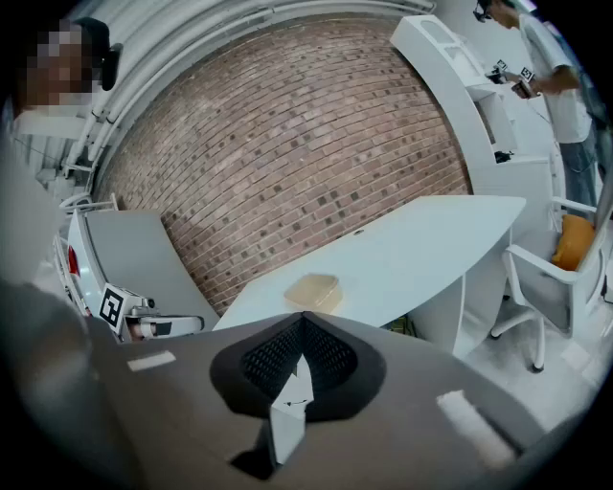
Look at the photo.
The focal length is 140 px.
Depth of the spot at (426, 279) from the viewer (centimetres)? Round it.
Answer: Around 25 centimetres
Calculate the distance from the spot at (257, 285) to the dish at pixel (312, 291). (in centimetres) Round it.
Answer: Around 43 centimetres
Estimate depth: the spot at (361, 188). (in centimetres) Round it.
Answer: Around 74 centimetres
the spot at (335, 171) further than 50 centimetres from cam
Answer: Yes
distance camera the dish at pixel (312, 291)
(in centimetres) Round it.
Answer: Around 44 centimetres
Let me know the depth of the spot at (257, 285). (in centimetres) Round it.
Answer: Around 74 centimetres
